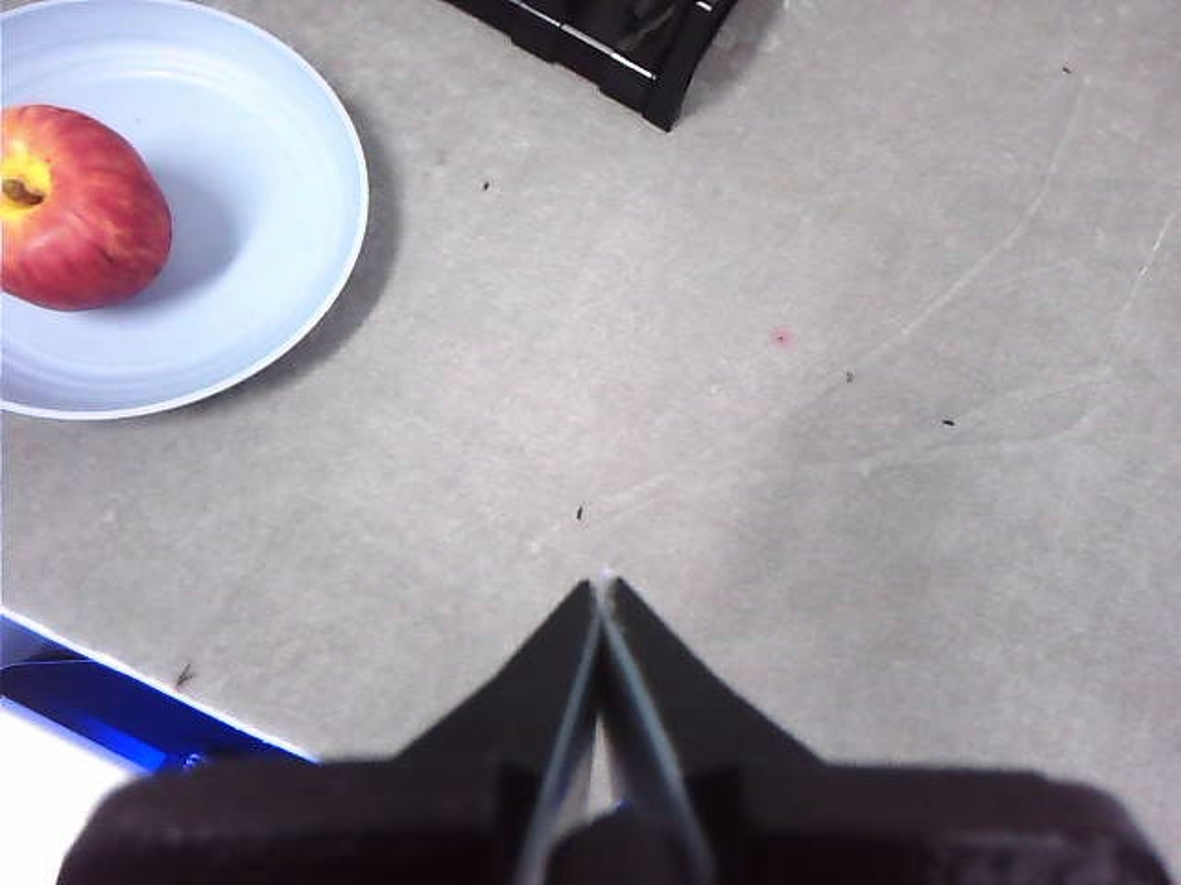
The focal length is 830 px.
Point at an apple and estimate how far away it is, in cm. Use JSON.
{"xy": [76, 203], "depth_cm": 28.9}
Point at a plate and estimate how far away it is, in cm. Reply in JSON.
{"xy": [261, 224], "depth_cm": 37.2}
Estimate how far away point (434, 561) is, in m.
0.345
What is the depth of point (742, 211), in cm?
42.4
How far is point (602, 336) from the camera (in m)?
0.389
